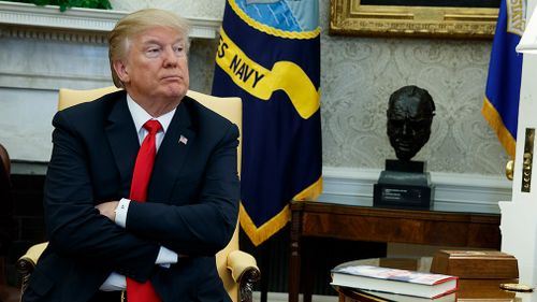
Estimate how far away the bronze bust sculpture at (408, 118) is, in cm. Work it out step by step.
Opposite edges: (414, 85), (401, 160)
True size ≈ 36.9 cm
Size in pixels = sqrt((414 - 401)^2 + (160 - 85)^2) = 76 px
Focal length ≈ 840 px
Distance = focal length * true size / size in pixels = 840 * 36.9 / 76 = 407.8 cm
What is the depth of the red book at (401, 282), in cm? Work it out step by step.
Opposite edges: (331, 273), (456, 289)
True size ≈ 33.5 cm
Size in pixels = sqrt((456 - 331)^2 + (289 - 273)^2) = 126 px
Distance = focal length * true size / size in pixels = 840 * 33.5 / 126 = 223.3 cm
